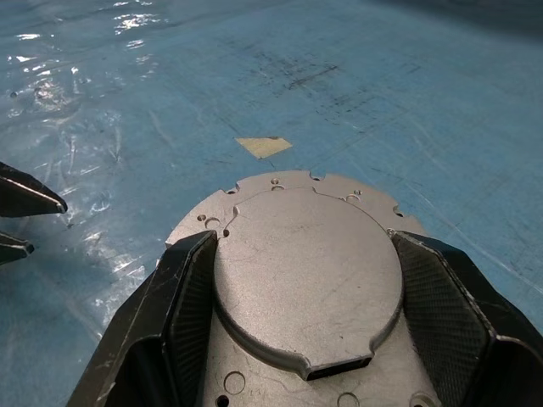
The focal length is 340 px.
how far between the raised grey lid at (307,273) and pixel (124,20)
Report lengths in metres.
The distance is about 0.425 metres.
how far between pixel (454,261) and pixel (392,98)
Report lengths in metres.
The distance is about 0.194 metres.
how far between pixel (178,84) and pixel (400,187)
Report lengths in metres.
The distance is about 0.191 metres.
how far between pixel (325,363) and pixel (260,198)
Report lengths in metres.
The distance is about 0.056 metres.
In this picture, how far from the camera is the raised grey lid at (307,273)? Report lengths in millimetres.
The raised grey lid at (307,273) sits about 92 millimetres away.
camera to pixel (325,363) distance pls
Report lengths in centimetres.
I'd estimate 7.5 centimetres.
